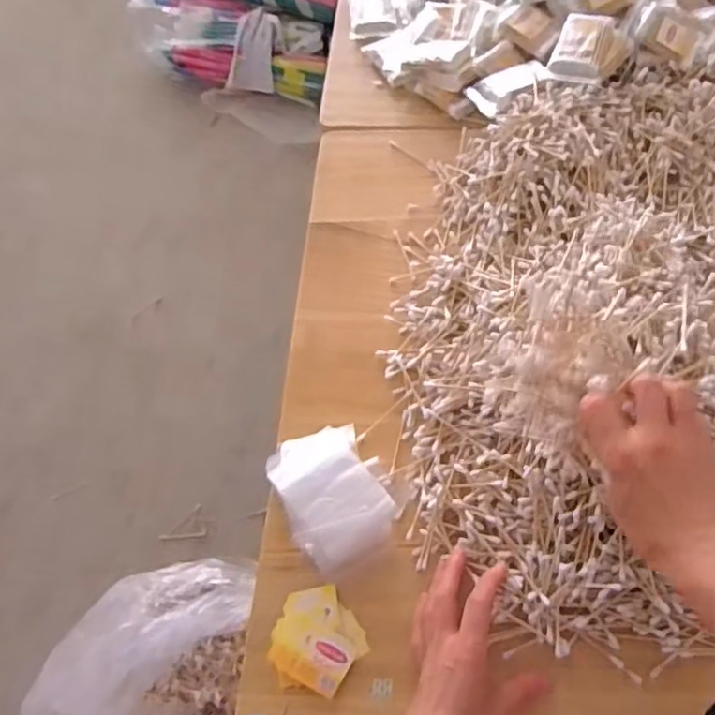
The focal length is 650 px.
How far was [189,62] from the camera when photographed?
65.46 inches

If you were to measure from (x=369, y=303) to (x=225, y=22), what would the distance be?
1.141 meters

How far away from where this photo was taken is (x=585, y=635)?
0.461 m

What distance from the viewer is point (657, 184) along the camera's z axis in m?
0.628

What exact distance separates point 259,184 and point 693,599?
4.183ft

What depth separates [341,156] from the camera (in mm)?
753

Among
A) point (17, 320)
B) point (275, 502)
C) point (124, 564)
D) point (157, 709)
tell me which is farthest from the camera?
point (17, 320)

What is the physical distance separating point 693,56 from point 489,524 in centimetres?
53.9

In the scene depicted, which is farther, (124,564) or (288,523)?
(124,564)

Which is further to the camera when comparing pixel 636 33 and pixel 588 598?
pixel 636 33

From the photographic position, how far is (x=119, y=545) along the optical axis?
3.595ft

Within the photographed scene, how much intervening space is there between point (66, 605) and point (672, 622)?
3.358ft

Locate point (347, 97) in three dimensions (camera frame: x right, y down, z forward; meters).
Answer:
(-0.002, -0.299, 0.805)

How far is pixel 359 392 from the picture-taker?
2.015ft

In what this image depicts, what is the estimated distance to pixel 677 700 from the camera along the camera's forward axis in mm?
427

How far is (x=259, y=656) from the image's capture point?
1.704 feet

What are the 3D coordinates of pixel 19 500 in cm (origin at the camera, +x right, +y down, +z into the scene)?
(-54.1, 24.6, 120.0)

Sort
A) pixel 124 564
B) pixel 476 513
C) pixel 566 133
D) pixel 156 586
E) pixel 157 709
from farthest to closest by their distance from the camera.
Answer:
pixel 124 564, pixel 156 586, pixel 157 709, pixel 566 133, pixel 476 513

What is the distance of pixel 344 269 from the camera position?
2.224 ft

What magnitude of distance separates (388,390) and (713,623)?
344 millimetres

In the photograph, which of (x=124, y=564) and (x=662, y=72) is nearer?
(x=662, y=72)

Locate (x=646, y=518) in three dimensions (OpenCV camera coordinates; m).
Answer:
(0.177, 0.099, 0.367)

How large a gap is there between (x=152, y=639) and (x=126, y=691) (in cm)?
6.2
